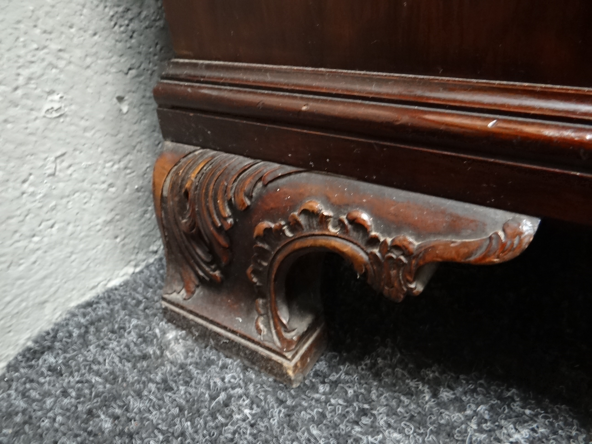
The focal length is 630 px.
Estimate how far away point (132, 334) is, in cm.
45.1
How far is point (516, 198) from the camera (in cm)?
30.4
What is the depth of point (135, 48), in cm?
44.9
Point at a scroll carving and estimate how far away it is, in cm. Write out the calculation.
Location: (363, 254)
Opposite edges: (247, 273), (533, 233)
Size in the image = sqrt((533 - 247)**2 + (273 - 233)**2) = 289 px
Physical size ~ 15.6 cm
Distance from the camera = focal length * physical size / size in the image = 630 * 15.6 / 289 = 34.0 cm
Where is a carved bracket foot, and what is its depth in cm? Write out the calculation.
Location: (287, 229)
Opposite edges: (166, 253), (533, 235)
Size in the image = sqrt((533 - 166)**2 + (253 - 235)**2) = 367 px
Physical size ~ 22.0 cm
Distance from the camera = focal length * physical size / size in the image = 630 * 22.0 / 367 = 37.8 cm
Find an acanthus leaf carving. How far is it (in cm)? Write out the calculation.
Location: (207, 213)
Opposite edges: (168, 292), (234, 156)
Size in the image = sqrt((234 - 168)**2 + (292 - 156)**2) = 151 px
Physical size ~ 9.5 cm
Distance from the camera = focal length * physical size / size in the image = 630 * 9.5 / 151 = 39.6 cm
